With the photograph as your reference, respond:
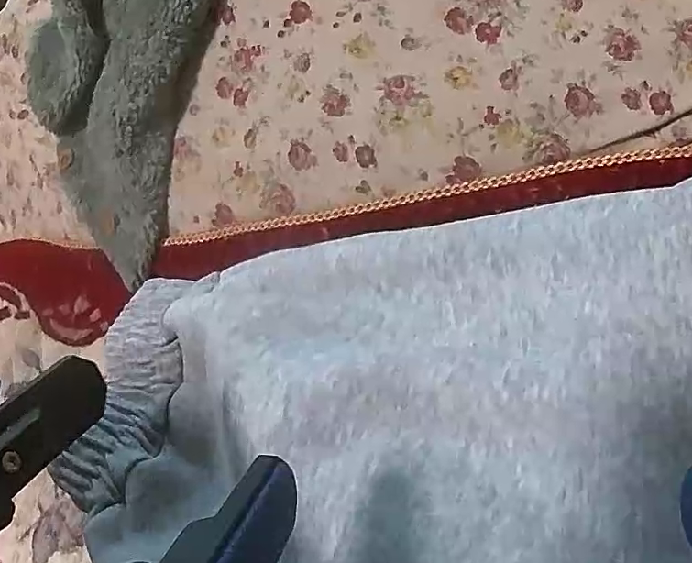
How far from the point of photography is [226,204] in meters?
0.582

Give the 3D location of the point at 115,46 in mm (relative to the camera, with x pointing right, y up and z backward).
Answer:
(-273, 260, -563)

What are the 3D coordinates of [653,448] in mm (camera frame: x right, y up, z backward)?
(79, -44, -126)

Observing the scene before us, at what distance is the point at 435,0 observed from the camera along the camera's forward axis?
45.5 cm

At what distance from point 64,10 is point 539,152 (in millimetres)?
547

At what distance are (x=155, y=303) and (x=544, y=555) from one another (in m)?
0.203

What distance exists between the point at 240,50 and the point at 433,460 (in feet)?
1.705

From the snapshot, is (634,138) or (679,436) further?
(634,138)

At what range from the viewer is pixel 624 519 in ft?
0.386

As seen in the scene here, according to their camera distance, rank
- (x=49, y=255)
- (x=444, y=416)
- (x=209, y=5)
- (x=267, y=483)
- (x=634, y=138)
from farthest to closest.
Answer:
(x=49, y=255), (x=209, y=5), (x=634, y=138), (x=444, y=416), (x=267, y=483)

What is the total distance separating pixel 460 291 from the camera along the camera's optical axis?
19.9 centimetres

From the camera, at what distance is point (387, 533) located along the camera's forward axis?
0.139m

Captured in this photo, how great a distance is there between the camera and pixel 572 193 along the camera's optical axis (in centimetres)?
42.6

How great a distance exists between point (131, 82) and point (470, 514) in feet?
1.865

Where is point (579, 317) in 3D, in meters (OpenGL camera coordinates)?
(0.072, -0.011, -0.164)

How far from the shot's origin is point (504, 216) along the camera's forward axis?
0.210m

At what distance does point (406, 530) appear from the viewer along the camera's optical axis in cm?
13.8

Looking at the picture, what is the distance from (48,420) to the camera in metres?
0.125

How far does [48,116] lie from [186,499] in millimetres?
611

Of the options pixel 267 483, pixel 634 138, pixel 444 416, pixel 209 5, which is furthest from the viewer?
pixel 209 5

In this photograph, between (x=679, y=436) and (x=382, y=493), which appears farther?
(x=382, y=493)

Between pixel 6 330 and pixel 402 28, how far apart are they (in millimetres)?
581
